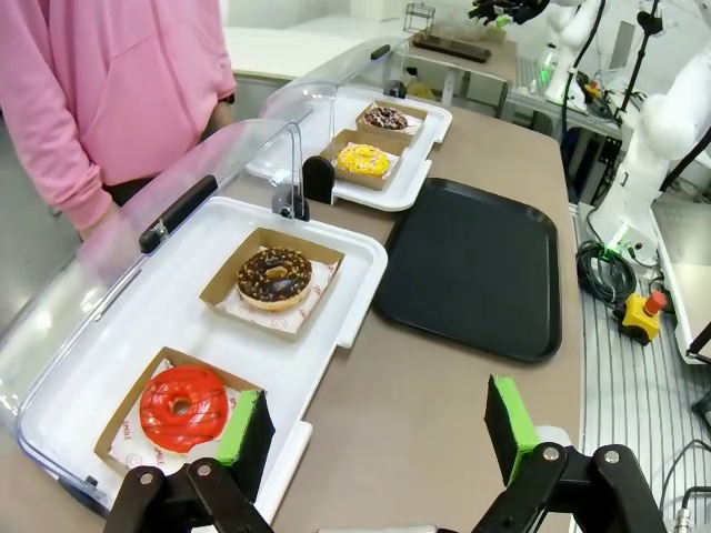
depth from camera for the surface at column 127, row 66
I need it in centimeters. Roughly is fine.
49 centimeters

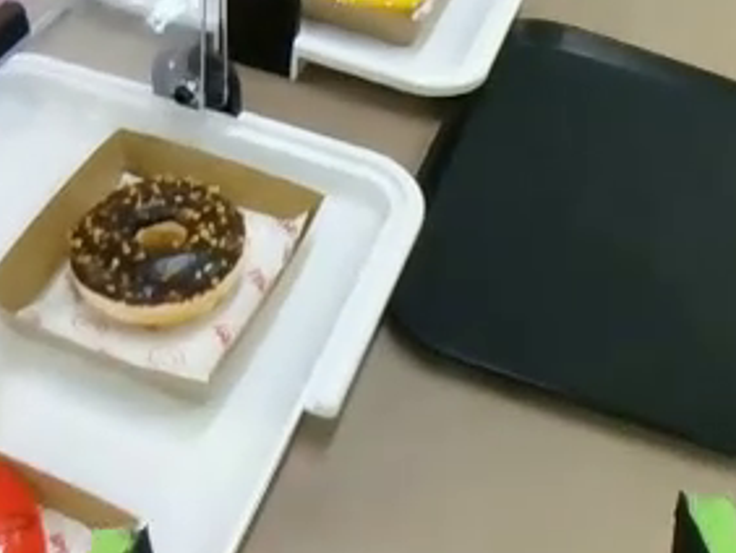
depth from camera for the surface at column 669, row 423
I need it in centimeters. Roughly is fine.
47 centimeters

